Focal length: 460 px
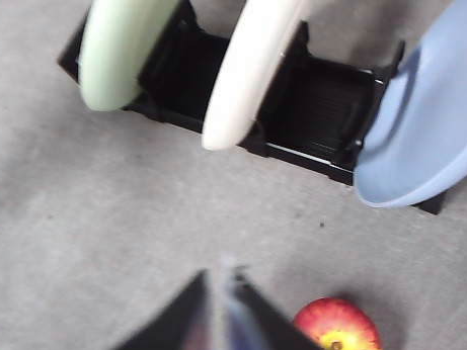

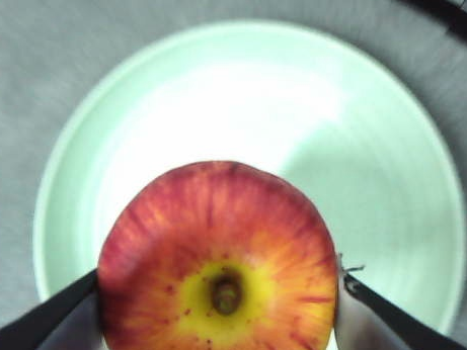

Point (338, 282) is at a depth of 12.1cm.
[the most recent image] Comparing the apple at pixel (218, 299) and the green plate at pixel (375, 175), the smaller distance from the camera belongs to the apple.
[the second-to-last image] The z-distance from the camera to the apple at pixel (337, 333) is 32.9cm.
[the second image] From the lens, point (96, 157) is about 24.2cm away.
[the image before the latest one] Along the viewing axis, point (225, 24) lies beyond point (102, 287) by 9.0cm.
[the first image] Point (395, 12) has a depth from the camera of 49.2cm.
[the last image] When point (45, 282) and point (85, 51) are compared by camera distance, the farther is point (85, 51).
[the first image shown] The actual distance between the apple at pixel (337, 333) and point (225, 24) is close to 37.2cm.
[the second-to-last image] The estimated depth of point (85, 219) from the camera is 49.1cm.
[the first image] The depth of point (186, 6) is 47.9cm.
